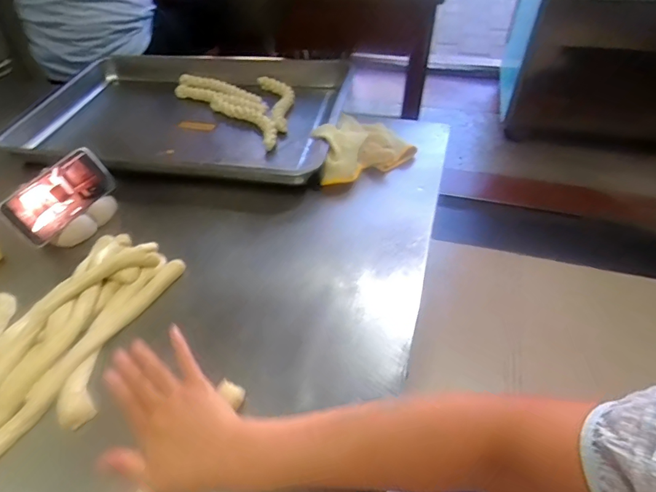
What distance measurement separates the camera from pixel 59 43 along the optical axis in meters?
1.149

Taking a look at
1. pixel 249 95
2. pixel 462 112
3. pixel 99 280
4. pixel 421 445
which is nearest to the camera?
pixel 421 445

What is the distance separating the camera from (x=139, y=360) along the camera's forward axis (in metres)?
0.431

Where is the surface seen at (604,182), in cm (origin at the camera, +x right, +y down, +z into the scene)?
(102.5, -23.6, 176.9)

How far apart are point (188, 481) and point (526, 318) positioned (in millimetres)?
1412

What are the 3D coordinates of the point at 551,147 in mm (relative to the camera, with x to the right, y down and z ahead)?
(811, -361, 1714)

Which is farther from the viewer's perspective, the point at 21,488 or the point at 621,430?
the point at 21,488

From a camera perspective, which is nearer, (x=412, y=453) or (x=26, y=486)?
(x=412, y=453)

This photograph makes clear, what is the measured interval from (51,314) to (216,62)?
0.672 m

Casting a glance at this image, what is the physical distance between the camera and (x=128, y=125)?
1255 millimetres

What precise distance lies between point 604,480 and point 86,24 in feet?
4.498

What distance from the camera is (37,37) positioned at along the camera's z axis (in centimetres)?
114.0

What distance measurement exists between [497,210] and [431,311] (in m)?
0.396

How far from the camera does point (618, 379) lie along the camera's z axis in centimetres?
155.0

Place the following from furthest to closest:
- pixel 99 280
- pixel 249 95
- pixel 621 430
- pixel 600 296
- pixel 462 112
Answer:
1. pixel 462 112
2. pixel 600 296
3. pixel 249 95
4. pixel 99 280
5. pixel 621 430

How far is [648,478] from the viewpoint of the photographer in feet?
0.866

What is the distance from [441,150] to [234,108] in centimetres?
38.3

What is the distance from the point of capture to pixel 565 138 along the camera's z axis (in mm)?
1700

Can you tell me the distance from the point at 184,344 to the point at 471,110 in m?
2.064

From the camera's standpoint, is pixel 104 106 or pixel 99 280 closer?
pixel 99 280

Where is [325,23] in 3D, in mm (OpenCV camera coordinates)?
(-10, -620, 1243)

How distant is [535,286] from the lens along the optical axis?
58.51 inches

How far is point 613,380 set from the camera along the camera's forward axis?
1557mm
